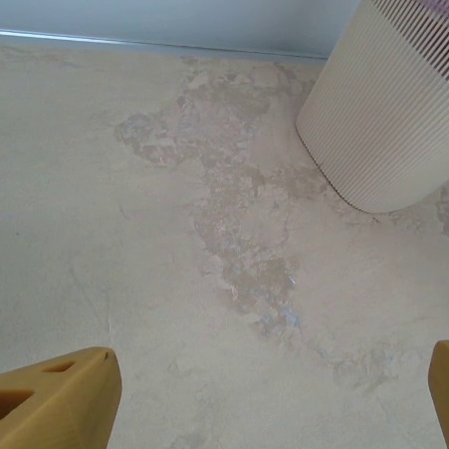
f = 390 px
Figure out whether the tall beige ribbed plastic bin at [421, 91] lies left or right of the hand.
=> Right
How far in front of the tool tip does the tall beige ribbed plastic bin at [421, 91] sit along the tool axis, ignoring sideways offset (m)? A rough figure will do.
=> 0.34 m
